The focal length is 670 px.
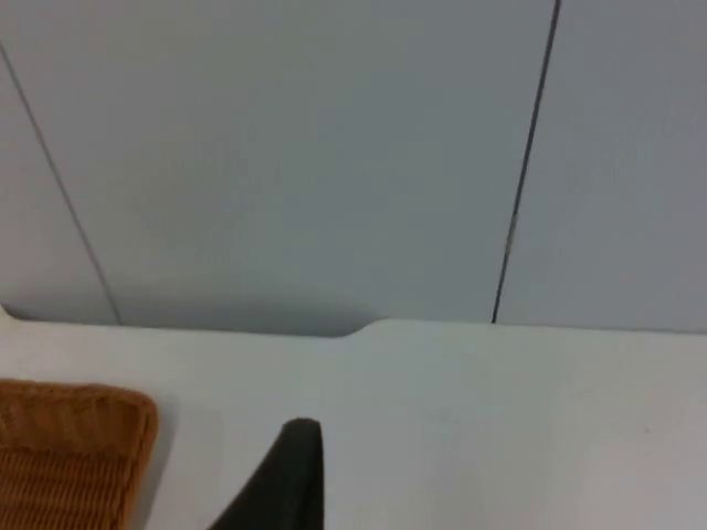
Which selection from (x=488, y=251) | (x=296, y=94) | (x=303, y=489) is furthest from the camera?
(x=488, y=251)

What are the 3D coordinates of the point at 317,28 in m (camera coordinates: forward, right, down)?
(0.475, -0.024, -0.180)

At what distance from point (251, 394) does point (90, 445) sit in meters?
0.15

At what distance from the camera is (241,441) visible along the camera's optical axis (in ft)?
2.04

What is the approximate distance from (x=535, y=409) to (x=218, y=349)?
32.1 centimetres

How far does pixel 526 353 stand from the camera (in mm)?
683

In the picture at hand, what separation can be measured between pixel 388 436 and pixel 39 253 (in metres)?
0.40

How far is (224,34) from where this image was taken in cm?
48.6

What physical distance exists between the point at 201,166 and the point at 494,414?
0.35m

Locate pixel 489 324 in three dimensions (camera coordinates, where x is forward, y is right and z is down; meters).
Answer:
(0.712, 0.145, 0.042)

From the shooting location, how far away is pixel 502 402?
64.2 cm

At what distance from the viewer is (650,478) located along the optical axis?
0.58 meters

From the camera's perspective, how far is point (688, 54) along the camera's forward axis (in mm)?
465

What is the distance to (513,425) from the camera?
624 mm

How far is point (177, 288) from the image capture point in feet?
2.34

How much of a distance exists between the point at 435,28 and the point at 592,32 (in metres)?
0.10

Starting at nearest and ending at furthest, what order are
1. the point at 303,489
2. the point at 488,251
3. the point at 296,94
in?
the point at 303,489 < the point at 296,94 < the point at 488,251

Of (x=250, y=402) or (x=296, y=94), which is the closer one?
(x=296, y=94)

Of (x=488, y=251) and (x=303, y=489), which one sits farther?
(x=488, y=251)

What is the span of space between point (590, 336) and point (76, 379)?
52.3 cm

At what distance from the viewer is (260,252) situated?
659mm

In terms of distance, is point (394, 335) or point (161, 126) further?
point (394, 335)

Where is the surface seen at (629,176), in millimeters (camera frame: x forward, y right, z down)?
(550, 224, -88)
